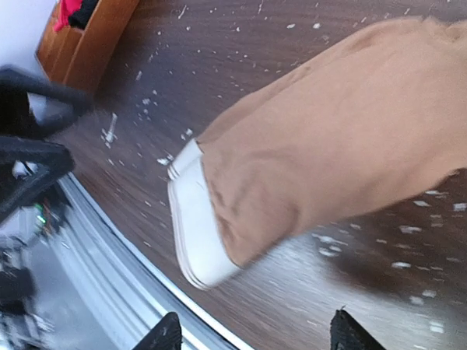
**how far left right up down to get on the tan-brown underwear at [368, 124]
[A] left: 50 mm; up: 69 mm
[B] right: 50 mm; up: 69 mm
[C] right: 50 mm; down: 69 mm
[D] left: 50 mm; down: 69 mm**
B

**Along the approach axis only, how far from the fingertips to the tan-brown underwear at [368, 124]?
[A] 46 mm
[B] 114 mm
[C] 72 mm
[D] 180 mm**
A

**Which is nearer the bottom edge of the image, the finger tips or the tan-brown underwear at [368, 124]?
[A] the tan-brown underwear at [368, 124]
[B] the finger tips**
B

